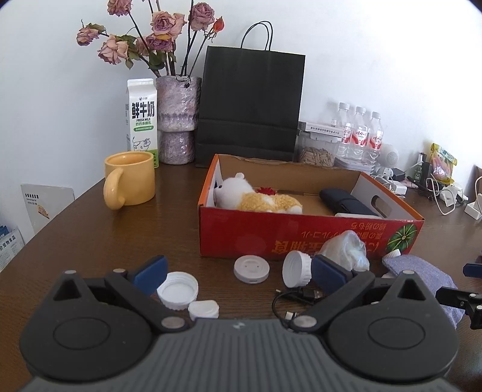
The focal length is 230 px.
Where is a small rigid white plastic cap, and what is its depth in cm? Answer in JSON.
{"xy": [297, 264], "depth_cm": 22.5}
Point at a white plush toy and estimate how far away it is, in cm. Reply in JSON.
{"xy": [235, 194], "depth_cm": 31.0}
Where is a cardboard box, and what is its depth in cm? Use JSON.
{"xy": [228, 233], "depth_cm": 25.1}
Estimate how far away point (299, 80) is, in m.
0.49
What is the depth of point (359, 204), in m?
0.38
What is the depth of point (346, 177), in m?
0.46
